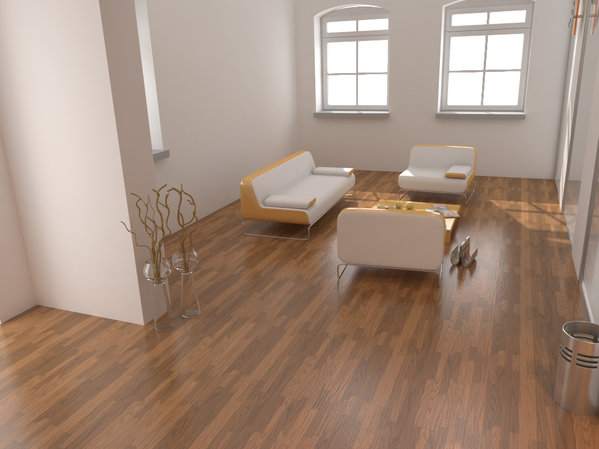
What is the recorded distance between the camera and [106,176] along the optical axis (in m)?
3.72

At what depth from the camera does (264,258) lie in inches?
208

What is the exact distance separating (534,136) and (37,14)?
703 cm

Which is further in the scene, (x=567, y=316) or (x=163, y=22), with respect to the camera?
(x=163, y=22)

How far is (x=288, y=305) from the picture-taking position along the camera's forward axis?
4.26 meters

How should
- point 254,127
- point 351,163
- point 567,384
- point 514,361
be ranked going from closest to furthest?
point 567,384 < point 514,361 < point 254,127 < point 351,163

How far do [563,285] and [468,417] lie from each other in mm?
2119

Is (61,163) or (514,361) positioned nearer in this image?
(514,361)

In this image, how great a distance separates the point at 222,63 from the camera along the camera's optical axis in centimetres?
685

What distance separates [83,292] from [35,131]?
1.30 meters

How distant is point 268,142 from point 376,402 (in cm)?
588

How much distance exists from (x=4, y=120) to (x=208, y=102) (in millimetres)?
2993

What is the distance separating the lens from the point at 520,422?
111 inches

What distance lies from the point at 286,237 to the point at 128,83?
2.73 metres

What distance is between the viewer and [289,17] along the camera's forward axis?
341 inches

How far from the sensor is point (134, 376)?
11.0 ft

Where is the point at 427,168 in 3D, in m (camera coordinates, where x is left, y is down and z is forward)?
(-1.84, -0.80, 7.44)

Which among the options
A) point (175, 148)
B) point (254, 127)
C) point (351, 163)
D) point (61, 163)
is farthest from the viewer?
point (351, 163)

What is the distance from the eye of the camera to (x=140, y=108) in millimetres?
3762

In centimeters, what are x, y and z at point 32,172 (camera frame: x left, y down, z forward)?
(205, -40, 398)

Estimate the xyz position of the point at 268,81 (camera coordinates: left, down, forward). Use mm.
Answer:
(483, -2249, 8159)

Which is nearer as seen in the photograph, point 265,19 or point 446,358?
point 446,358

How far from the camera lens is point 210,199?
22.5 feet
